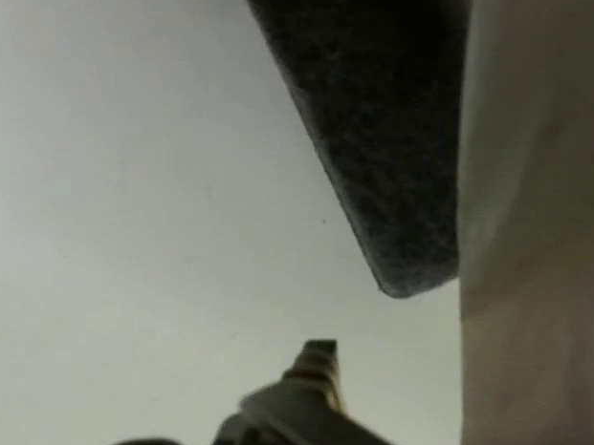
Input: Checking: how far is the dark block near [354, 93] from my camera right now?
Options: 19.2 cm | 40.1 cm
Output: 19.2 cm
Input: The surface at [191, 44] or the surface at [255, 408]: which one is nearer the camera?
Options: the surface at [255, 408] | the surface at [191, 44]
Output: the surface at [255, 408]
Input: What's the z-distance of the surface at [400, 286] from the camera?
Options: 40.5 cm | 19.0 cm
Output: 19.0 cm
